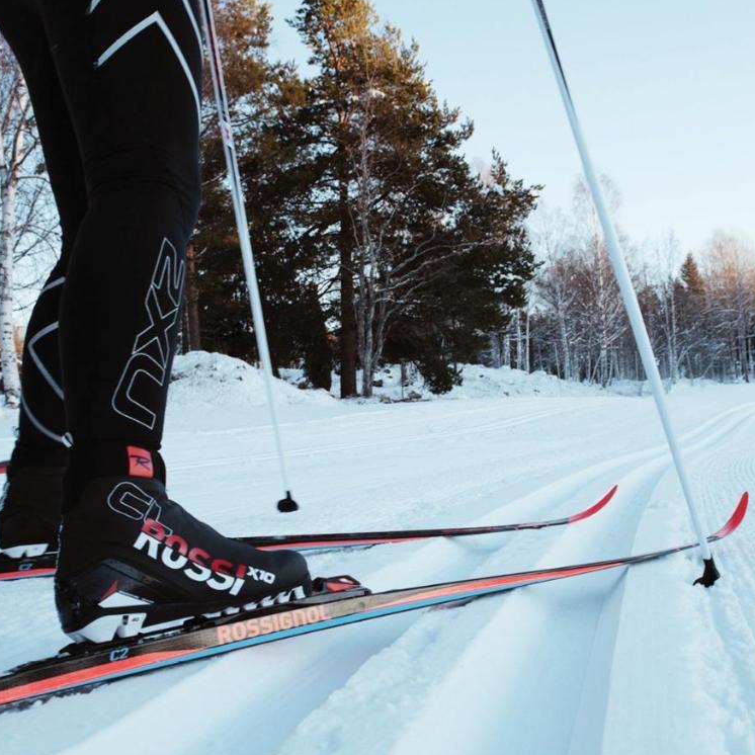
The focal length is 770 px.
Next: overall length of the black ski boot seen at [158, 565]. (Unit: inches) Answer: 9.1 inches.
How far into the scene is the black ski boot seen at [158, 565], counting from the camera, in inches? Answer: 28.4 inches.
